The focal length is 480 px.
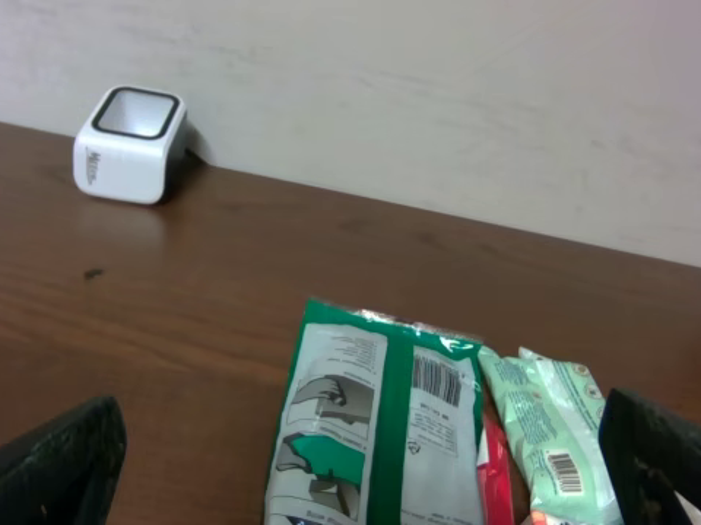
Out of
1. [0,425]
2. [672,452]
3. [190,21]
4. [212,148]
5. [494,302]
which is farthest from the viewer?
[212,148]

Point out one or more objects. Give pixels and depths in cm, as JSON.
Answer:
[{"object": "pale green packet", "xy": [544, 429], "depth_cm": 30.5}, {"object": "white scanner", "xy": [132, 145], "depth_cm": 46.8}]

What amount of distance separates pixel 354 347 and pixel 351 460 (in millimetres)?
87

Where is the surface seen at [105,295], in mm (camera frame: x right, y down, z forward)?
(-189, 25, 365)

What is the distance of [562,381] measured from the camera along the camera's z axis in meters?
0.336

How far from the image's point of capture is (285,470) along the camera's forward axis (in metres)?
0.238

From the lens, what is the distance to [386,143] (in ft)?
1.944

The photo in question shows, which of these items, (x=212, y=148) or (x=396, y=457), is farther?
(x=212, y=148)

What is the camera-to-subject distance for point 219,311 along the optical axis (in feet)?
1.231

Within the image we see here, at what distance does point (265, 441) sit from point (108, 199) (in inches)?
13.11

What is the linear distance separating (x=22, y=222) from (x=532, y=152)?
1.823 ft

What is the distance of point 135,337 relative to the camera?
33.4 cm

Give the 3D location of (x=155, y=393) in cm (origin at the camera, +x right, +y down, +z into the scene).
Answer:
(-12.2, 8.2, 29.8)

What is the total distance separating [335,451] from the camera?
0.253 metres

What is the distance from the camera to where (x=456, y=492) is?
0.266 m

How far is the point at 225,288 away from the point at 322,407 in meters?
0.168

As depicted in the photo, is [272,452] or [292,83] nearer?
[272,452]

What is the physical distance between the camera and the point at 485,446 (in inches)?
11.36
